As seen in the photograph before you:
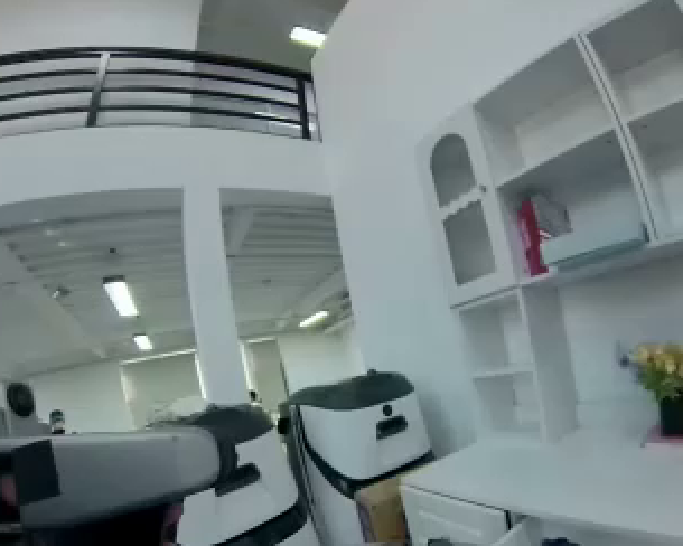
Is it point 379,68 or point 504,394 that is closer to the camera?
point 504,394

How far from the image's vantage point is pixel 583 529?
41.2 centimetres

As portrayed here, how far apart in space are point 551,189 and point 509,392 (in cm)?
77.2

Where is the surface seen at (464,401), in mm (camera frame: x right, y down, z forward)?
(549, 574, 1388)

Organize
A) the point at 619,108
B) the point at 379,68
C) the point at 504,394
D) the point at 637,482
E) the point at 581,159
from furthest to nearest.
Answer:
the point at 379,68 > the point at 504,394 > the point at 581,159 > the point at 619,108 > the point at 637,482

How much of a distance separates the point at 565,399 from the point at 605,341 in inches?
9.30

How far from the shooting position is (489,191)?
1020 millimetres

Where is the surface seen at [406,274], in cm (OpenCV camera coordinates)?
(33.2, -0.1, 177.2)

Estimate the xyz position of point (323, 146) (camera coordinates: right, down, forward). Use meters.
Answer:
(-0.148, -0.929, 2.594)

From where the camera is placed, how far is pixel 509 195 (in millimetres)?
1027

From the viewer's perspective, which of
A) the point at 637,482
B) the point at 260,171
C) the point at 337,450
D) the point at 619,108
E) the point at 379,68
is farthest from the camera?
the point at 260,171

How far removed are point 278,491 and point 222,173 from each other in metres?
1.845

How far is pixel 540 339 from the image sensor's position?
2.962 ft

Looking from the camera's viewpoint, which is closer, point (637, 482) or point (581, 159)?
point (637, 482)

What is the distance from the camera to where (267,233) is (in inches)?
124.95

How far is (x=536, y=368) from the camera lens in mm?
856

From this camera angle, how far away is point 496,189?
100.6 cm

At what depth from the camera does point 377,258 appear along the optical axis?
2007mm

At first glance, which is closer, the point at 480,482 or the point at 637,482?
the point at 637,482

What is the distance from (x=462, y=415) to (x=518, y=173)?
1067 millimetres

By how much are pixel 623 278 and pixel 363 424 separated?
1.083 metres

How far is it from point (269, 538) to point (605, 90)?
1689 mm

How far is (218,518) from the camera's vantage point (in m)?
0.904
